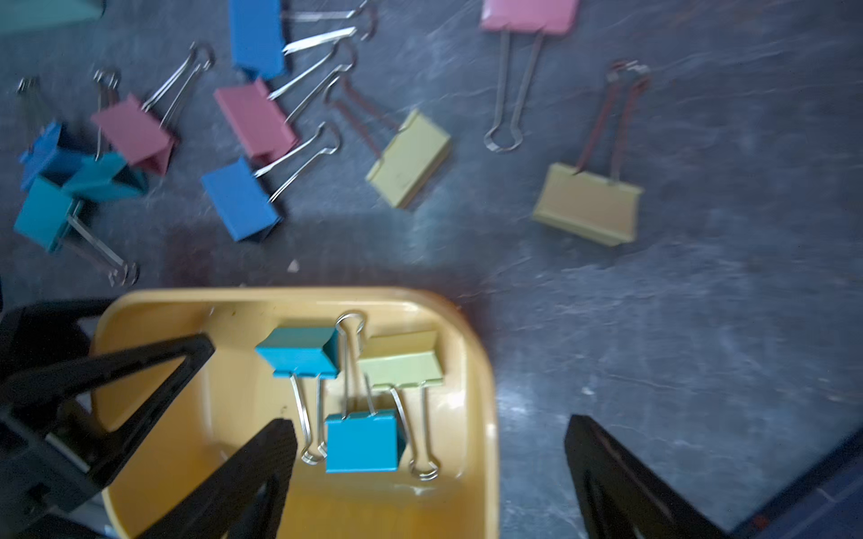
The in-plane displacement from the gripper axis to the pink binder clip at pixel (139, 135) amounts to 22.0 centimetres left and 6.8 centimetres up.
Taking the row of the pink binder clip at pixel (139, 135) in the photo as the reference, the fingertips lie below it.
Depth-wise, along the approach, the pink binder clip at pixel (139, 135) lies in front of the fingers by 18.2 centimetres.
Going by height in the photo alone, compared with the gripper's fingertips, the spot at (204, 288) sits higher.
